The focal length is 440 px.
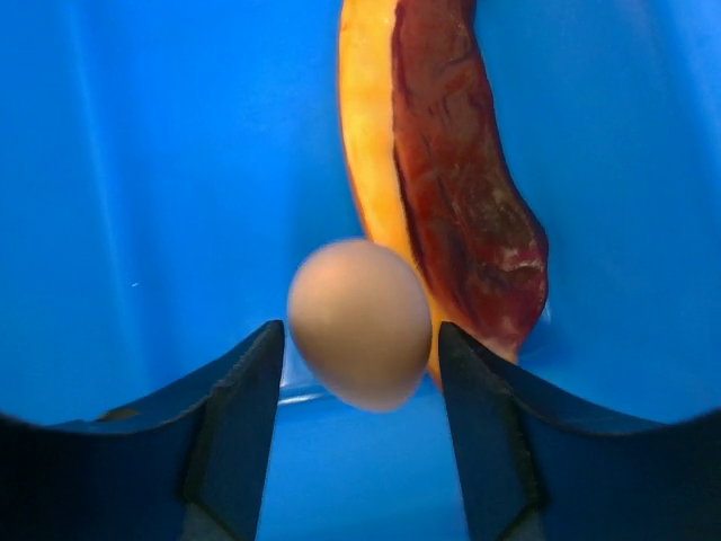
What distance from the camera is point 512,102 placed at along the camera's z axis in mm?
225

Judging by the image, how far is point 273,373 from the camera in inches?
5.05

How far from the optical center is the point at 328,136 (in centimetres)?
25.0

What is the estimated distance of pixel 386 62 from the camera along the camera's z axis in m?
0.218

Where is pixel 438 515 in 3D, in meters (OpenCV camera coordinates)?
(0.040, 0.131, 0.239)

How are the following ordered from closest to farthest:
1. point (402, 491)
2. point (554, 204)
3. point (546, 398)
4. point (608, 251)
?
1. point (546, 398)
2. point (608, 251)
3. point (554, 204)
4. point (402, 491)

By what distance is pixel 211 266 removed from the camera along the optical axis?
0.258 meters

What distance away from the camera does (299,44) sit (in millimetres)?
255

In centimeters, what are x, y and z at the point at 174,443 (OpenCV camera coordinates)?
(-2.7, 2.4, 6.3)

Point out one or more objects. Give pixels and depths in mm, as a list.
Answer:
- orange-rimmed fruit slice (451, 169): 217 mm

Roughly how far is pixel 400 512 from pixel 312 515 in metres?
0.050

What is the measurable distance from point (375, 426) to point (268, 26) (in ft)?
0.783

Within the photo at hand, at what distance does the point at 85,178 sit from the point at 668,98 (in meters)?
0.287

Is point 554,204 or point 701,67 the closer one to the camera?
point 701,67

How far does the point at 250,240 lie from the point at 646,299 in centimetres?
19.6

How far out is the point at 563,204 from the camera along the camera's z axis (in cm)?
19.9

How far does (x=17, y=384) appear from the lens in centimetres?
19.8

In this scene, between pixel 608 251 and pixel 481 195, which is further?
pixel 481 195
